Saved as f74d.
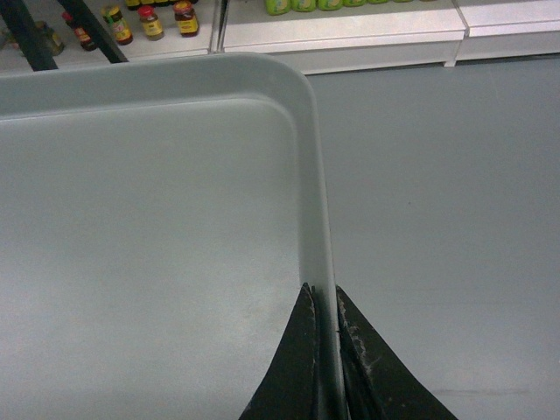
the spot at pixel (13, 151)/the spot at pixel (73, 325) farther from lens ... The spot at pixel (13, 151).
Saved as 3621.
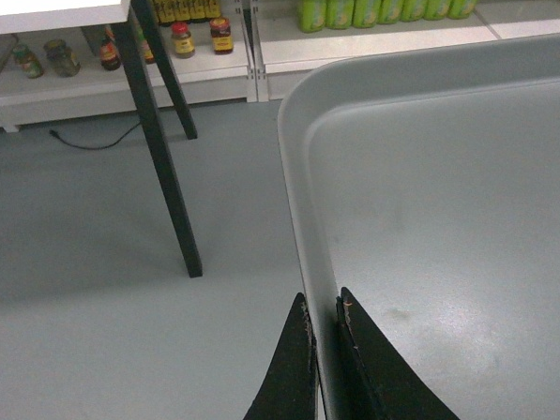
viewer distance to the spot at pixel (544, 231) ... 11.6cm.
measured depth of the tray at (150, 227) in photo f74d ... 12.3cm.
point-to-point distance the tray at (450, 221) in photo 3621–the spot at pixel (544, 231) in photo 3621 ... 2.9cm.
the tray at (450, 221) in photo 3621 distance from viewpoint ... 11.8cm.
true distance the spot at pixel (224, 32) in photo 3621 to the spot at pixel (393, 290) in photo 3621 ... 140.1cm.
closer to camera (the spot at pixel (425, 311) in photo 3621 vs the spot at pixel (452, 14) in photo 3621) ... The spot at pixel (425, 311) in photo 3621.
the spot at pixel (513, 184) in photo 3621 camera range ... 12.5cm.
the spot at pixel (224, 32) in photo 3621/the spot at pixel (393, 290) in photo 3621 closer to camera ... The spot at pixel (393, 290) in photo 3621.
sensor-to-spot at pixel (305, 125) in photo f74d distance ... 12.9cm.
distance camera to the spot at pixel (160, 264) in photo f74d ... 11.5cm.
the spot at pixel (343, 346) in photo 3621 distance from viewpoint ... 8.3cm.
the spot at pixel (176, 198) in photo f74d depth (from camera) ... 12.8cm.
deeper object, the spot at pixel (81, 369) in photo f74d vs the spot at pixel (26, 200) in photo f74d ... The spot at pixel (26, 200) in photo f74d.
